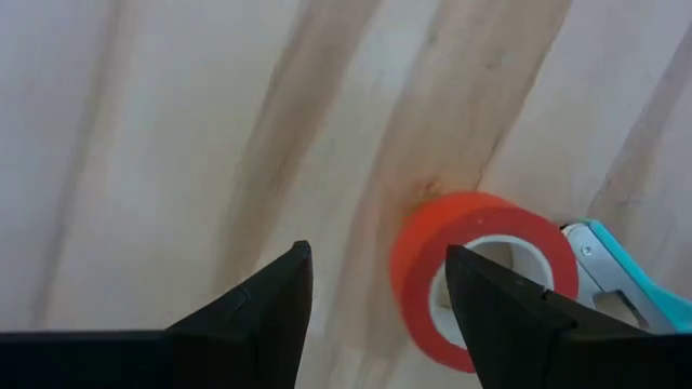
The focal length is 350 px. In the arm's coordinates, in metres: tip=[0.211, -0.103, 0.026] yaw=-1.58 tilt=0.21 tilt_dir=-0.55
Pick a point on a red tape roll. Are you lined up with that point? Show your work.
Red tape roll: at (428, 246)
Going straight down, the gripper lands at: (367, 235)
Gap right in the image ≈ 0.016 m
Gap up in the image ≈ 0.002 m
Image right, in the arm's axes = (cos(yaw), sin(yaw)) = (cos(-1.58), sin(-1.58)) = (-0.009, -1.000)
Image up, in the arm's axes = (-sin(yaw), cos(yaw)) = (1.000, -0.009)
Move = gap right × image right + gap up × image up = 0.016 × (-0.009, -1.000) + 0.002 × (1.000, -0.009) = (0.002, -0.016) m
Target = tip + move = (0.211, -0.103) + (0.002, -0.016) = (0.213, -0.119) m
Length of the move = √(0.002² + (-0.016)²) = 0.016 m
Lined up (within 0.02 m)? 0.016 < 0.02, so yes
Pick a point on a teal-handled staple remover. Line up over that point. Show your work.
Teal-handled staple remover: at (615, 283)
Going straight down, the gripper lands at: (367, 235)
Gap right in the image ≈ 0.091 m
Gap up in the image ≈ -0.016 m
Image right, in the arm's axes = (cos(yaw), sin(yaw)) = (cos(-1.58), sin(-1.58)) = (-0.009, -1.000)
Image up, in the arm's axes = (-sin(yaw), cos(yaw)) = (1.000, -0.009)
Move = gap right × image right + gap up × image up = 0.091 × (-0.009, -1.000) + (-0.016) × (1.000, -0.009) = (-0.017, -0.091) m
Target = tip + move = (0.211, -0.103) + (-0.017, -0.091) = (0.194, -0.194) m
Length of the move = √((-0.017)² + (-0.091)²) = 0.093 m
Lined up before moving (within 0.02 m)? 0.093 ≥ 0.02, so no
